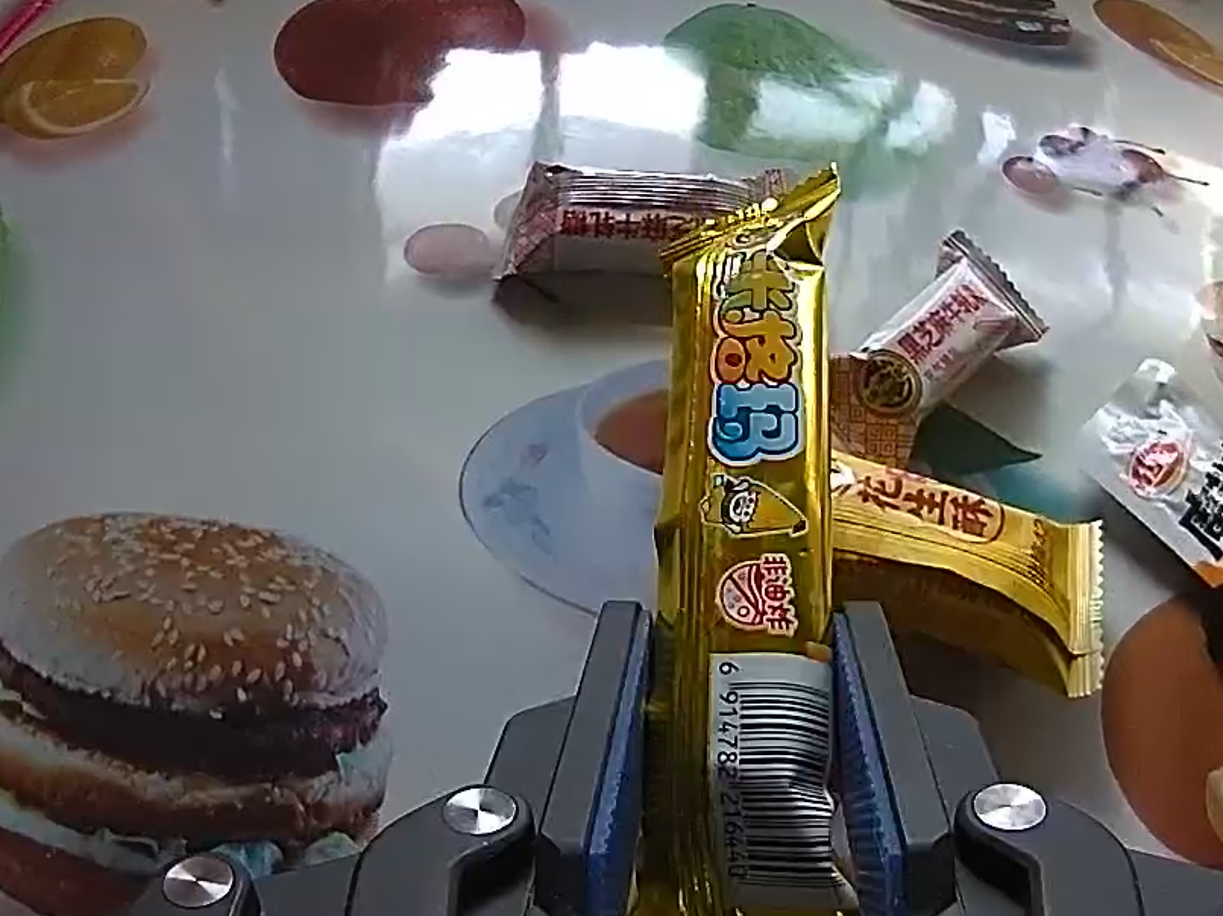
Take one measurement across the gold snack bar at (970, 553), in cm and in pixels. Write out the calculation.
Actual span ≈ 2.7 cm
Endpoints: (947, 642), (986, 497)
Span in pixels = √((986 − 947)² + (642 − 497)²) = 150 px
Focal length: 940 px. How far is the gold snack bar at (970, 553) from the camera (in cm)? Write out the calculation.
Distance from the camera = focal length × actual span / span in pixels = 940 × 2.7 / 150 = 16.9 cm
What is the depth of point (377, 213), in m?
0.219
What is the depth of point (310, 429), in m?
0.178
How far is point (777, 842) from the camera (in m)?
0.097
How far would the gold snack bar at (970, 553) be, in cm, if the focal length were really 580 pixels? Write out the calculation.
Distance from the camera = focal length × actual span / span in pixels = 580 × 2.7 / 150 = 10.4 cm
